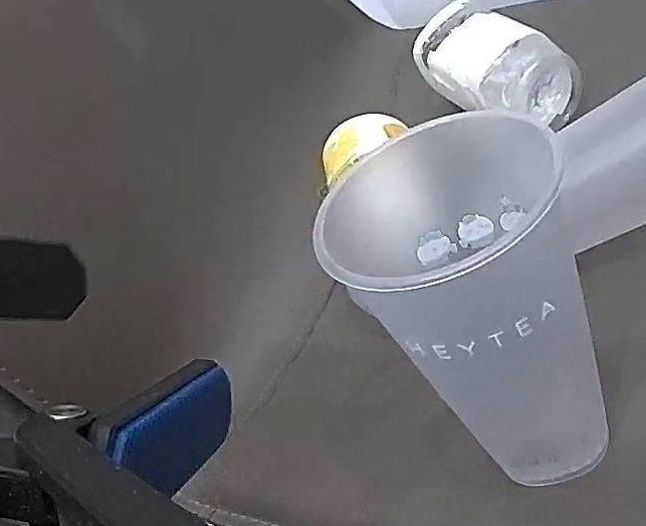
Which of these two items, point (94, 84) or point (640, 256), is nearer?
point (640, 256)

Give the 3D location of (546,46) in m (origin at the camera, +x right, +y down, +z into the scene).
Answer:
(0.131, -0.129, 0.418)

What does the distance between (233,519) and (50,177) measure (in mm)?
220

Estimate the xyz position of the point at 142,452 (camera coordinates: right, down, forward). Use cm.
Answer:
(-2.7, 2.8, 10.5)

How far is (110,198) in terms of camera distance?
417mm

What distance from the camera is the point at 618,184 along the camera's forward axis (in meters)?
0.31

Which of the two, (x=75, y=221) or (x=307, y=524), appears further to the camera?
(x=75, y=221)

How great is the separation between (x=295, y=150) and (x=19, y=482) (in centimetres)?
40.6

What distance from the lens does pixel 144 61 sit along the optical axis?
0.46 meters

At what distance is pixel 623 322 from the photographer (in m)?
0.31

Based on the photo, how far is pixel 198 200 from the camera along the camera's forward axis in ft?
1.40

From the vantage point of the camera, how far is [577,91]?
16.89 inches

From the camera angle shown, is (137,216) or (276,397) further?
(137,216)

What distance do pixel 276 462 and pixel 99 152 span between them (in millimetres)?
215

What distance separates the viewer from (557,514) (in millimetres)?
274

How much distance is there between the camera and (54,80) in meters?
0.41

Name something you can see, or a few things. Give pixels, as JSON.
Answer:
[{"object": "frosted clear cup marked HEYTEA", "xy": [497, 327]}]

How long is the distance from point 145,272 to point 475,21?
0.25 metres
